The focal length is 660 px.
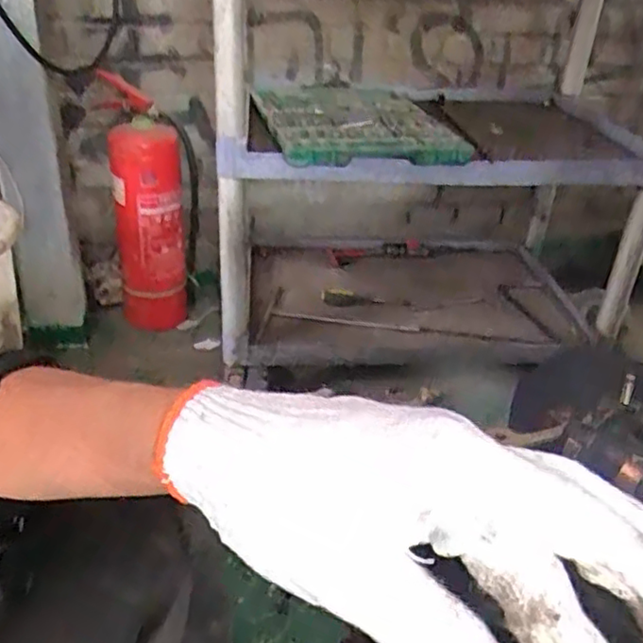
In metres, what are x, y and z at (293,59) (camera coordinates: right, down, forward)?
(-0.053, -0.487, 1.227)

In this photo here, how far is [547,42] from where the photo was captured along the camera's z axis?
129.7 cm

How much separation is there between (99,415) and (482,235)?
125.2 cm

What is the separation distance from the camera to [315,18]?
3.824ft

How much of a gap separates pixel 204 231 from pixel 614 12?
0.955 m

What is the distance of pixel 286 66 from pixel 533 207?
0.588 meters

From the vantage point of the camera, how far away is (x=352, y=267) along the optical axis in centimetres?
138.2

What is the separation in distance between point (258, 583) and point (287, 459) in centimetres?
64.0

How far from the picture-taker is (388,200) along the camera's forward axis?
1410mm

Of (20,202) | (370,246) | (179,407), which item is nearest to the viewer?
(179,407)

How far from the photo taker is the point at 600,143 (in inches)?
39.92

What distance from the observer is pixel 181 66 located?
4.019 feet

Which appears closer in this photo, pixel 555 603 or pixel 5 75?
pixel 555 603

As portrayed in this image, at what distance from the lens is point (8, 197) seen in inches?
42.78

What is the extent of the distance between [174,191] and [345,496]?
3.482 feet

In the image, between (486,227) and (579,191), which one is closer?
(486,227)

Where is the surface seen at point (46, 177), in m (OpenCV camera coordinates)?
(-0.450, -0.236, 1.082)

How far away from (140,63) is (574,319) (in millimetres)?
938

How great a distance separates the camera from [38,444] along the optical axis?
276 millimetres

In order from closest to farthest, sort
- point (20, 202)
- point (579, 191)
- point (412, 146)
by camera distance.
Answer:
point (412, 146), point (20, 202), point (579, 191)

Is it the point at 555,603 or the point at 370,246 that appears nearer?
the point at 555,603

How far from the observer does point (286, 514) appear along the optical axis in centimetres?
20.0

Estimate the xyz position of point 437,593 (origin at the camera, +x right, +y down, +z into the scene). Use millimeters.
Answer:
(34, 79, 192)
